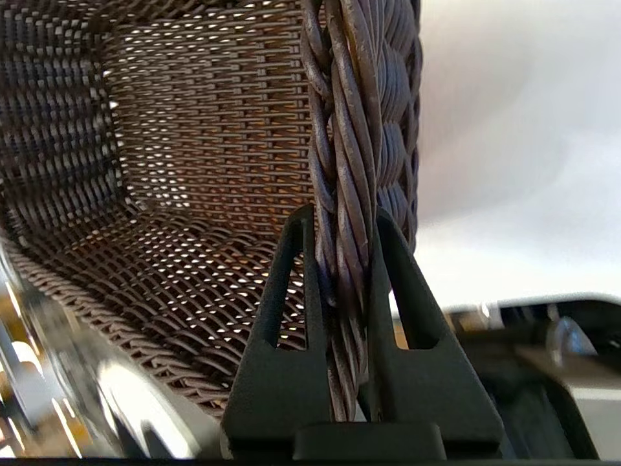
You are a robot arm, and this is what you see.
### Quick one: the spot at column 550, row 163 or the spot at column 464, row 204, which is farther out from the camera? Use a full sentence.
Between the spot at column 464, row 204 and the spot at column 550, row 163, the object deeper in the scene is the spot at column 464, row 204.

### Camera distance of the spot at column 348, row 265? Use a full sentence.
The image puts the spot at column 348, row 265 at a depth of 11.7 cm.

### What's the camera depth reading for the spot at column 593, row 96? Use a full sentence.
The spot at column 593, row 96 is at a depth of 30.9 cm.

### distance camera the spot at column 438, row 42
Use a full sentence.
The estimated depth of the spot at column 438, row 42 from the camera is 36.5 cm.

### Find the distance between the spot at column 429, row 88 and the camera. Use a full sentence.
The spot at column 429, row 88 sits 38.2 cm from the camera.

### How far into the scene is the spot at column 563, row 192, counting from the camera? Use a full sentence.
The spot at column 563, row 192 lies at roughly 33.9 cm from the camera.

### Say how far the spot at column 550, row 163 is from the spot at column 348, row 265. Use a full sentence.
The direct distance between the spot at column 550, row 163 and the spot at column 348, row 265 works out to 29.4 cm.

